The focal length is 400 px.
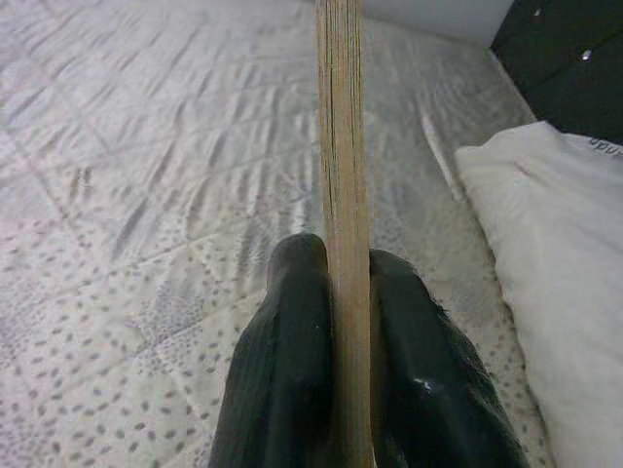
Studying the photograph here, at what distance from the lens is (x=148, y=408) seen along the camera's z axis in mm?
358

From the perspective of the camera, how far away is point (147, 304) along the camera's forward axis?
0.42 m

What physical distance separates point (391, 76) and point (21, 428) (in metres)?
0.93

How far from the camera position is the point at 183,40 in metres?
0.82

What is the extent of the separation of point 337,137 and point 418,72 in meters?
1.04

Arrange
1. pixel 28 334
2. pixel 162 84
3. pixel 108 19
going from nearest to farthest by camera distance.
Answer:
pixel 28 334 → pixel 162 84 → pixel 108 19

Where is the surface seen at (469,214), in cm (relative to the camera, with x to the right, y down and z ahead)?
(26.5, -3.1, 67.9)

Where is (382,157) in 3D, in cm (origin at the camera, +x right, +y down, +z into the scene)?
(12.2, -13.9, 72.3)

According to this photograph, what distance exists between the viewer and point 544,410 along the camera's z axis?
42.1 centimetres

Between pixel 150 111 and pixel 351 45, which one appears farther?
pixel 150 111

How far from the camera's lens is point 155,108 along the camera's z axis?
2.129ft

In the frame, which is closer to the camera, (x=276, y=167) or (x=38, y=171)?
(x=38, y=171)

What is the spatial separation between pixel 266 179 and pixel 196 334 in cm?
26.9

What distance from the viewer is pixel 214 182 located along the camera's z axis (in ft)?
1.86

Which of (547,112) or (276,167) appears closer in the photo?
(276,167)

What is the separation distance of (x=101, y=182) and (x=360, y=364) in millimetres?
543

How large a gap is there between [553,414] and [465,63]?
997mm

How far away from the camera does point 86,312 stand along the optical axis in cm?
40.2

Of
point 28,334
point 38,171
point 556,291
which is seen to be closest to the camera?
point 28,334

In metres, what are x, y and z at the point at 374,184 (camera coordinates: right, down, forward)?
(0.099, -0.082, 0.666)

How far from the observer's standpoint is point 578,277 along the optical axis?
1.458ft

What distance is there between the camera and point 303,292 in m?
0.07

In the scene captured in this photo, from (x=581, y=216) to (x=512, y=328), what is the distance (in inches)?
6.66
